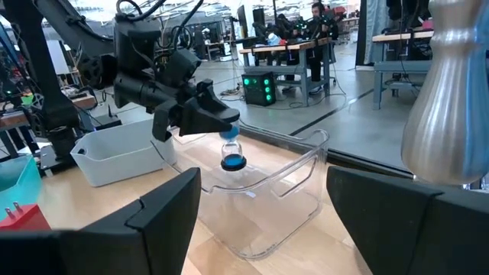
Query: Estimate the left/right move needed to align the gripper with the blue-sand hourglass at <231, 150>. Measure in centimeters. Just the number. Positive means right.
Result: -3.3
Query: Determine if the end effector, advanced 13 centimetres along its pointing direction, would still be short of the blue-sand hourglass at <231, 150>. Return a boolean.
Result: true
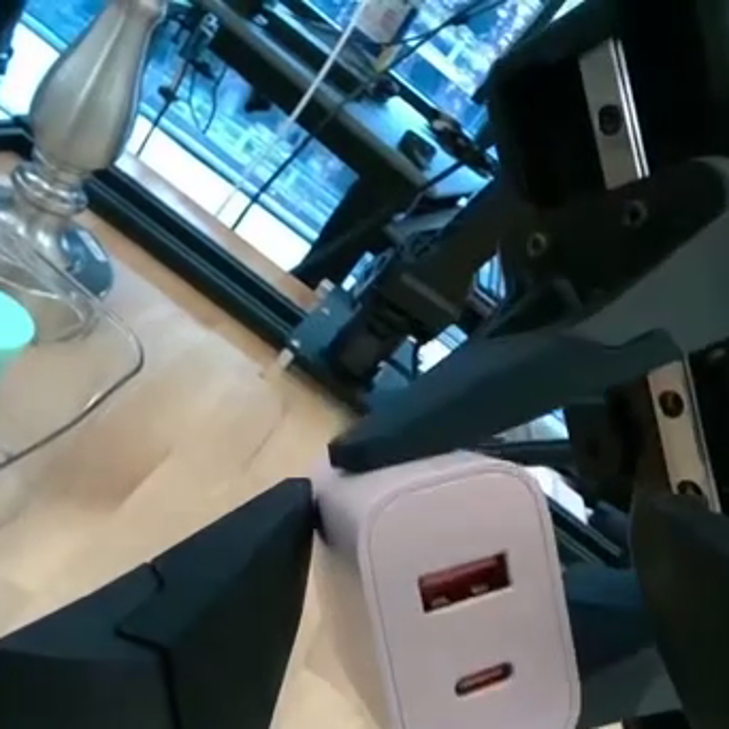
Query: Estimate the left/right move needed to align the gripper with the small white USB charger at <452, 587>. Measure in centimeters. Just the number. Use signs: + is right.
Result: -0.4
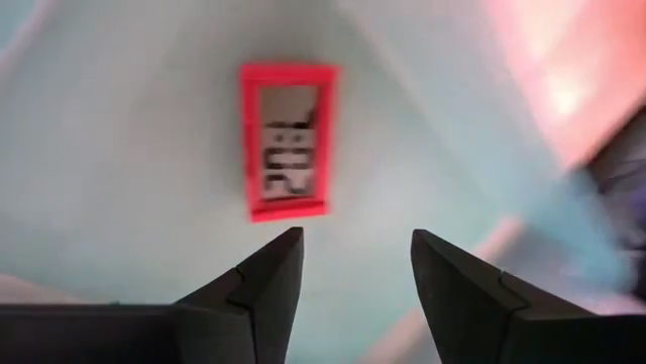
Query: Estimate the left/right move needed to align the gripper with the red clip at <290, 141>. Measure in centimeters. Just the number. Positive means right.
Result: -2.4
